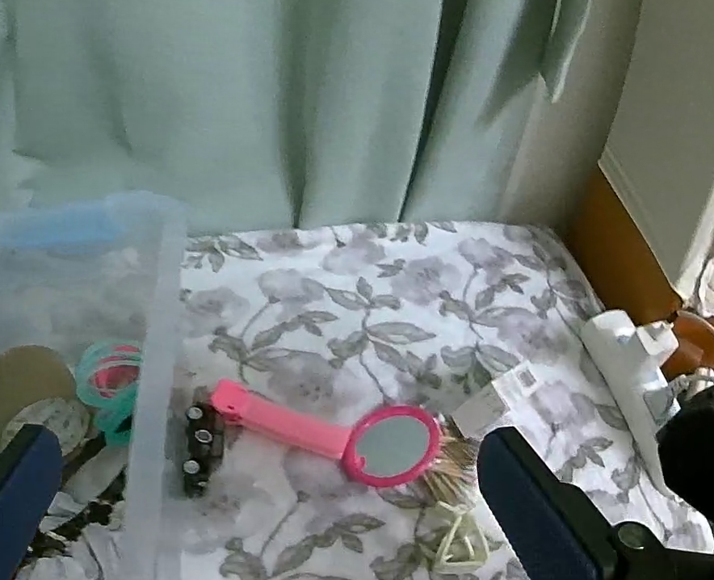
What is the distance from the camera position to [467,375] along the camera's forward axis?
0.419 m

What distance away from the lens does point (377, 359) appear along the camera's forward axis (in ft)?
1.387

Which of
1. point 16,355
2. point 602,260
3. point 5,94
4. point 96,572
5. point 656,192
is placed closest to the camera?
point 96,572

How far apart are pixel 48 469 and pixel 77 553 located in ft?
0.641

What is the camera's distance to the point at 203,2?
0.320 metres

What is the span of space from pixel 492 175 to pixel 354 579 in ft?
1.368

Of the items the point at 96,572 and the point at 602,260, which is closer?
the point at 96,572

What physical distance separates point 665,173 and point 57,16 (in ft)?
1.746

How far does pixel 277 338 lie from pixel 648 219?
37.2 centimetres

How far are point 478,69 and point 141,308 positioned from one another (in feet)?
1.244

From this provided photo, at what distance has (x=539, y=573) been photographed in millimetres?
82

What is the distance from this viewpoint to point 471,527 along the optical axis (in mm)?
322

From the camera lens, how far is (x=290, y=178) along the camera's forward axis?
1.573ft

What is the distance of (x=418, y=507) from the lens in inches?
13.10

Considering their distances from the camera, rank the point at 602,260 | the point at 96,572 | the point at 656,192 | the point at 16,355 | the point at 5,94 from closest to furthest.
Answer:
the point at 96,572
the point at 16,355
the point at 5,94
the point at 656,192
the point at 602,260

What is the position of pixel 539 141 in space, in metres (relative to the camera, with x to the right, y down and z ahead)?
(0.206, -0.159, 0.504)

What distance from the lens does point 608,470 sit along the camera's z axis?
35.8 centimetres

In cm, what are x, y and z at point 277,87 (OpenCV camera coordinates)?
(-6.7, -18.3, 41.7)

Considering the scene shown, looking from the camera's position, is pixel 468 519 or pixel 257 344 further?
pixel 257 344

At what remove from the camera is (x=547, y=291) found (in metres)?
0.500

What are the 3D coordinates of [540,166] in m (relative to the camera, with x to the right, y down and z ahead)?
(0.214, -0.138, 0.527)

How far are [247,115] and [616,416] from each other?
429 millimetres

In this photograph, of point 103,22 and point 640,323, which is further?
point 640,323
